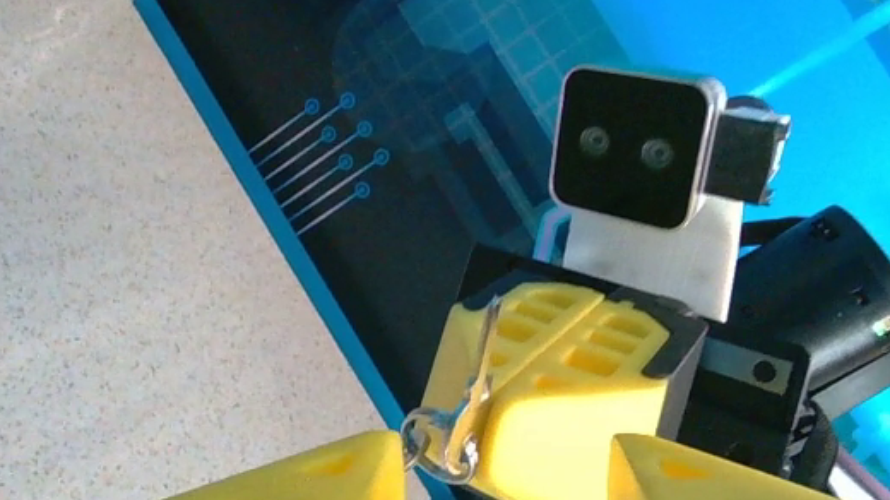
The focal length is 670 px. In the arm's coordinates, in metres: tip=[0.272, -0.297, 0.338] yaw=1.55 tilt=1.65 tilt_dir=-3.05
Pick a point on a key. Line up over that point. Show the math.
Key: pixel (478, 389)
Where the gripper would land: below the picture
Gap right in the picture ≈ 0.000 m
Gap up in the picture ≈ 0.027 m
Picture right, in the arm's axes = (cos(yaw), sin(yaw)) = (cos(1.55), sin(1.55)) = (0.021, 1.000)
Picture up, in the arm's axes = (-sin(yaw), cos(yaw)) = (-1.000, 0.021)
Move = gap right * picture right + gap up * picture up = 0.000 * (0.021, 1.000) + 0.027 * (-1.000, 0.021) = (-0.027, 0.001) m
New position = tip + move = (0.272, -0.297) + (-0.027, 0.001) = (0.245, -0.296) m
Length of the move = sqrt((-0.027)^2 + 0.001^2) = 0.027 m
Lined up before the move (within 0.02 m)? 0.027 >= 0.02, so no
